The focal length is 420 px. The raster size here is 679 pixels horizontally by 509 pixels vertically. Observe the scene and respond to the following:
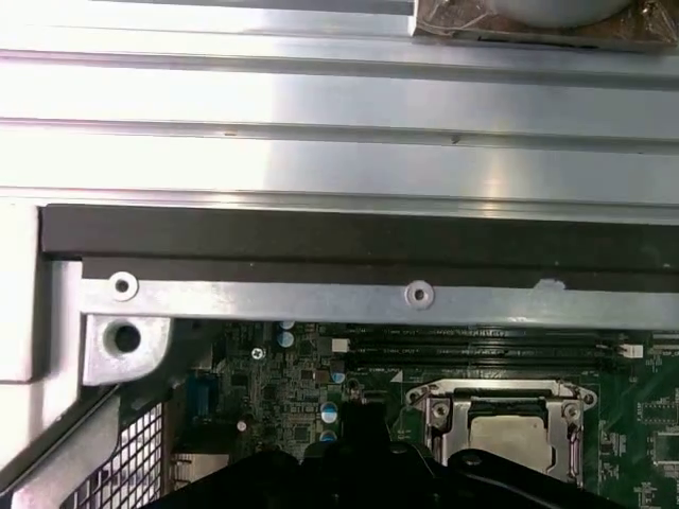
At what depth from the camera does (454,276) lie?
7.2cm

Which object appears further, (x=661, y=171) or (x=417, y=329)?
(x=661, y=171)

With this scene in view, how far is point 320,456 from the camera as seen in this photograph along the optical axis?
0.113m

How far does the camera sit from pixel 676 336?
0.227 metres

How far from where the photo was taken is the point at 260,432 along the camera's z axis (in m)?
0.216

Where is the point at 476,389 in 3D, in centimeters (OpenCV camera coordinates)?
(7.3, 6.8, 21.9)

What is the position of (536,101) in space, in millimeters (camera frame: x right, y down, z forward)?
(121, -96, 254)

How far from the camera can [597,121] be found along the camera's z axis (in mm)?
254

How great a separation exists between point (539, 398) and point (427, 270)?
0.609 ft

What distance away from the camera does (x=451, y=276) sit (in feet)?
0.237

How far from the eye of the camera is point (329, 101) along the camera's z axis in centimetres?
24.8

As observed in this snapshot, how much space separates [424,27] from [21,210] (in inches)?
9.41

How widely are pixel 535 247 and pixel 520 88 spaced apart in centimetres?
22.2

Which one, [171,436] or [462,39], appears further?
[462,39]

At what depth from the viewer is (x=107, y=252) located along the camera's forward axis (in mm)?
70

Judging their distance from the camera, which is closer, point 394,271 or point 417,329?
point 394,271

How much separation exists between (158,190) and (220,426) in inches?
5.29

